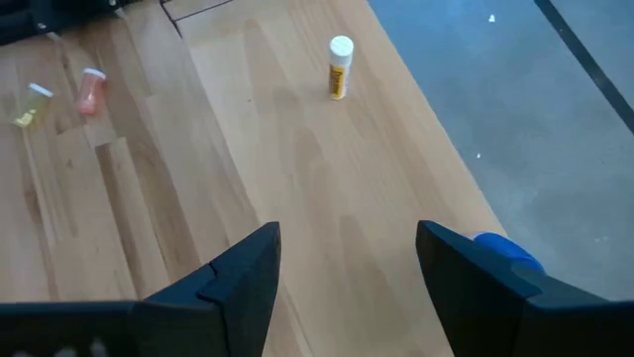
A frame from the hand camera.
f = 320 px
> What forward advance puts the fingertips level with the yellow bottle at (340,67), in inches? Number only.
7.2
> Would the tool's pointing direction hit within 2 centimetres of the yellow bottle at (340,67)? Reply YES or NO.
NO
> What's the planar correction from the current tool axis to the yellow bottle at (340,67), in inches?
0.1 to the right / 1.9 up
